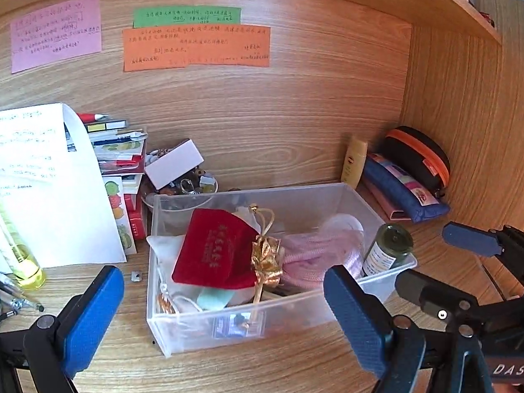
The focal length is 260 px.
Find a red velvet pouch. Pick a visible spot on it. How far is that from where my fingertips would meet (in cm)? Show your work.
Where the fingertips would meet: at (224, 264), depth ≈ 13.1 cm
Red velvet pouch: at (215, 253), depth ≈ 19.9 cm
Ahead = object depth - fingertip depth = 19.9 - 13.1 = 6.8 cm
Right of the fingertips ≈ -0.7 cm
Down from the fingertips ≈ 1.0 cm
Distance = √(ahead² + right² + down²) = √(6.8² + (-0.7)² + 1.0²) = 6.9 cm
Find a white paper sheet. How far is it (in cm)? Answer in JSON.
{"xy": [53, 191], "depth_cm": 23.3}
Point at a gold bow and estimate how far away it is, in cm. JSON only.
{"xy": [266, 251], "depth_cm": 21.5}
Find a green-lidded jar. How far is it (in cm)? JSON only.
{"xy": [392, 244], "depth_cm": 19.8}
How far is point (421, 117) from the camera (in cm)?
37.9
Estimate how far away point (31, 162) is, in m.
0.18
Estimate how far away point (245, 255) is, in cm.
21.3
